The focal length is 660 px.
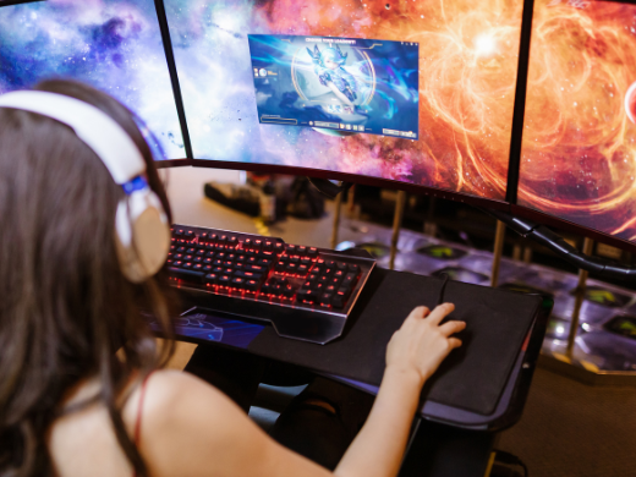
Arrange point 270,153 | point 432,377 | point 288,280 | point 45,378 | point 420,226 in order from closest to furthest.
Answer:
1. point 45,378
2. point 432,377
3. point 288,280
4. point 270,153
5. point 420,226

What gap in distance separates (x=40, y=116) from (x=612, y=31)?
0.76 m

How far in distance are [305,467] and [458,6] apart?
0.74 meters

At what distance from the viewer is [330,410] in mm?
1022

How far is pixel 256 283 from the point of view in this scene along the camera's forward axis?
1.01 metres

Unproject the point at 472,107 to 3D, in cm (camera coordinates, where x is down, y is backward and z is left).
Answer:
(-21, -110, -25)

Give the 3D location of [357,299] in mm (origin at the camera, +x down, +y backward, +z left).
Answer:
(90, -997, -57)

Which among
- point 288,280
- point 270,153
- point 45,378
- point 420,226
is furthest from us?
point 420,226

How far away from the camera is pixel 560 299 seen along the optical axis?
99.4 inches

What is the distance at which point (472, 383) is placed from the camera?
2.73ft

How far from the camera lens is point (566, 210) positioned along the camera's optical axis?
1.09 meters

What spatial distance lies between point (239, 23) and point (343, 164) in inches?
12.6

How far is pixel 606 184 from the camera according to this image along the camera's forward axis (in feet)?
3.37

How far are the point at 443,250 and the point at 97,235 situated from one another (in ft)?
8.33

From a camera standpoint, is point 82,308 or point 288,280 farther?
point 288,280

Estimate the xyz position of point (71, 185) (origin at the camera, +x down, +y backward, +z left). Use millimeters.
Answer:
(-46, -543, 210)

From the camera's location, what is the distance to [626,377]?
1.98 metres

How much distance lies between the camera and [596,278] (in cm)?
269

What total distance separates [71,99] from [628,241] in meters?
0.83

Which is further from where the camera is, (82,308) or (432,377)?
(432,377)

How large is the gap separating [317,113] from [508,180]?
354 mm

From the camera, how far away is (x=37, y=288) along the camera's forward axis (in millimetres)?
553
